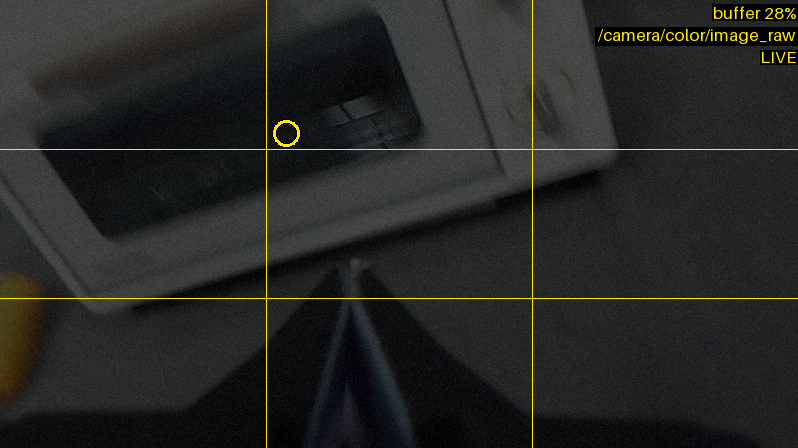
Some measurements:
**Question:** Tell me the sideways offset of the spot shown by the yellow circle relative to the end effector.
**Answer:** left 0.040 metres

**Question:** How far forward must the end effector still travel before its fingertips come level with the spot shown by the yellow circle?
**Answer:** around 0.261 metres

